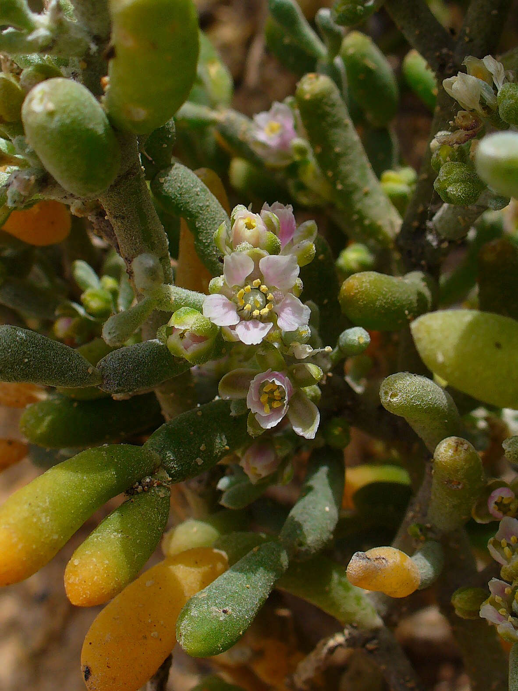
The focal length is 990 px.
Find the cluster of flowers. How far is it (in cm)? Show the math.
Position in the image: (259, 326)
Opposite edges: (249, 210), (267, 473)
Apparent size = √((267 − 249)² + (473 − 210)²) = 264 px
Real size ≈ 2.1 cm
Distance from the camera = focal length × real size ÷ apparent size = 990 × 2.1 ÷ 264 = 7.9 cm
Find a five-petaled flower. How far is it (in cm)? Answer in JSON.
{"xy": [255, 298], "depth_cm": 7.9}
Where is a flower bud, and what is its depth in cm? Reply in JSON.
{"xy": [190, 336], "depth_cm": 7.8}
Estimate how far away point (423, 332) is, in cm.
7.7
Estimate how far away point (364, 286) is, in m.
0.088
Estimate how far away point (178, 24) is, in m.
0.068
